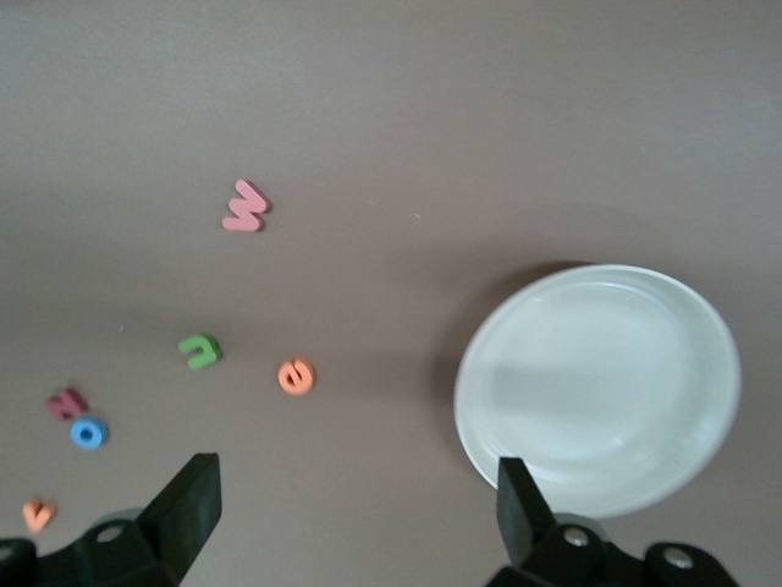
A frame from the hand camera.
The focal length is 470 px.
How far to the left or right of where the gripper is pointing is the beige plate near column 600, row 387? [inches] right: 6.6
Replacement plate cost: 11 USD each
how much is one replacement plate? 11 USD
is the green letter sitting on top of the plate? No, the green letter is on the bare surface to the left of the plate.
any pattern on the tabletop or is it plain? plain, no obvious pattern
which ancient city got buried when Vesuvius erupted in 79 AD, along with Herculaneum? Pompeii was buried in that eruption.
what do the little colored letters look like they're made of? foam or plastic
